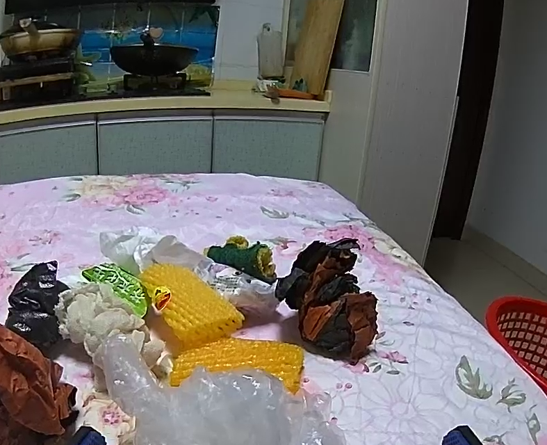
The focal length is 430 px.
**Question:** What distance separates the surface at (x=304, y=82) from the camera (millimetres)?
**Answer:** 1493 millimetres

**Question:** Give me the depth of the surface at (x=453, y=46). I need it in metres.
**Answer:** 1.186 metres

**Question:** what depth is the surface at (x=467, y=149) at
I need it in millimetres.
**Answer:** 2420 millimetres

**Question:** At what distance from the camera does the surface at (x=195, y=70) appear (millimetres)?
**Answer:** 1755 millimetres

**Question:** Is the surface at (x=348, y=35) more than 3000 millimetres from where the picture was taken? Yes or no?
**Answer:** no

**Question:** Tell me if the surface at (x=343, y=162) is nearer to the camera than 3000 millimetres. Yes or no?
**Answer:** yes

